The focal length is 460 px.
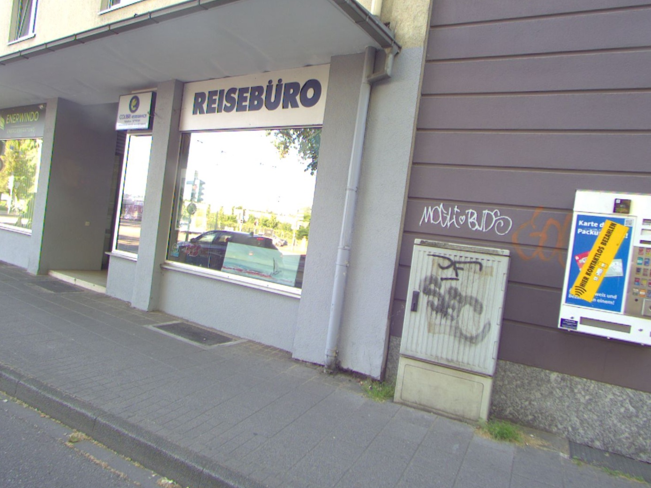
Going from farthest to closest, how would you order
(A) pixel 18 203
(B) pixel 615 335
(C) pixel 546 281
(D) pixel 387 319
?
(A) pixel 18 203 → (D) pixel 387 319 → (C) pixel 546 281 → (B) pixel 615 335

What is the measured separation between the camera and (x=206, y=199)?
20.1ft

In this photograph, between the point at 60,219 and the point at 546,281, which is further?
the point at 60,219

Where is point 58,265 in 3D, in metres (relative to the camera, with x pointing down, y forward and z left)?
(0.39, 8.47, 5.04)

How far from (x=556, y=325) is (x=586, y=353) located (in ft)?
0.93

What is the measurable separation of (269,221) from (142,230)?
12.5 ft

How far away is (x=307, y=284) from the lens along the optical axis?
4.90m

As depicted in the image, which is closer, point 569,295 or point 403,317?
point 569,295

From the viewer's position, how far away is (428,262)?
398 cm

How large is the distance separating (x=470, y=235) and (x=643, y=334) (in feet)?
4.64

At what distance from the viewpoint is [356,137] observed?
4542mm

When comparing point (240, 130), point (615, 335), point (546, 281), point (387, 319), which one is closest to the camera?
point (615, 335)

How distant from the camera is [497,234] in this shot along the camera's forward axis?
4064mm

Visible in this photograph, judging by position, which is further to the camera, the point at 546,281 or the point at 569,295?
the point at 546,281

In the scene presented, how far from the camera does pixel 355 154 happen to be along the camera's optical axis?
4533 millimetres

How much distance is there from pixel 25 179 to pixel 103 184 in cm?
277

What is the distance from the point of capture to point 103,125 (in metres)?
8.92

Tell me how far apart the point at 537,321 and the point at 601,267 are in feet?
2.16

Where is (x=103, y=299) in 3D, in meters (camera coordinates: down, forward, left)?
(0.82, 6.87, 3.38)

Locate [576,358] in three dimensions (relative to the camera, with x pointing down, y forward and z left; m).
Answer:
(0.88, 3.80, -2.00)

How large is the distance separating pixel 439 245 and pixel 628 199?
1.35 m

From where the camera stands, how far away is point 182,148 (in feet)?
21.1

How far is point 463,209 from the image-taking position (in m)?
4.21
